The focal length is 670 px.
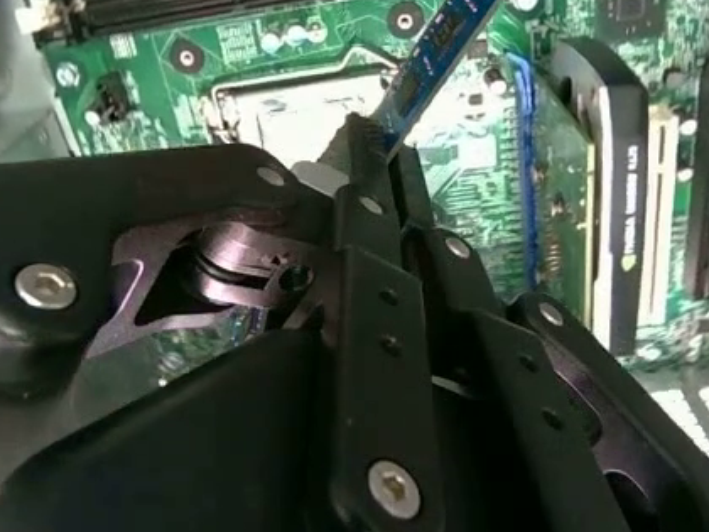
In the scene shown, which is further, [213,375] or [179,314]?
[179,314]

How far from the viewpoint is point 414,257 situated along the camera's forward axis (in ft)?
0.426

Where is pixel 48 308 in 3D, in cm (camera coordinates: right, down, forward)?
(-3.3, 0.5, 7.0)

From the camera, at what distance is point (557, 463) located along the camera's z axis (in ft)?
0.269

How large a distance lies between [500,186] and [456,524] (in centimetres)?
18.7

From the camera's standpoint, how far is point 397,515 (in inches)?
2.56

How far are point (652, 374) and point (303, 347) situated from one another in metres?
0.248

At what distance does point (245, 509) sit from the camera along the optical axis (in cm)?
6.6

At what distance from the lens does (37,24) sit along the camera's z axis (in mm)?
201

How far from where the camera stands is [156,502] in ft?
0.203

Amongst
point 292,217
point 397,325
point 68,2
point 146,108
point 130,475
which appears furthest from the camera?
point 146,108

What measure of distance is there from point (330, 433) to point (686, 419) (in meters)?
0.246

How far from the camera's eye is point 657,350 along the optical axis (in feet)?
0.955

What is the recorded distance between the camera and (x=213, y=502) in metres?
0.065

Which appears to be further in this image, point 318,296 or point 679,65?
point 679,65

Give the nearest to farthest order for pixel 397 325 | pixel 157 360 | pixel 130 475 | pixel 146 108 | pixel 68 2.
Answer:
pixel 130 475 → pixel 397 325 → pixel 68 2 → pixel 146 108 → pixel 157 360

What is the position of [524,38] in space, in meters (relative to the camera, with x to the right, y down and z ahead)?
(0.056, -0.075, 0.217)

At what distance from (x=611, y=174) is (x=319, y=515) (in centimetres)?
13.1

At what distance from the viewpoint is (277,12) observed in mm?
213

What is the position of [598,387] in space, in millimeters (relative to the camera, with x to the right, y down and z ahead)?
(40, 20, 113)

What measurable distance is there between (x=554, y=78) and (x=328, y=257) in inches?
4.99

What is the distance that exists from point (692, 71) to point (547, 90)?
0.212 ft

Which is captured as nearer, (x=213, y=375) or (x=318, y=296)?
(x=213, y=375)
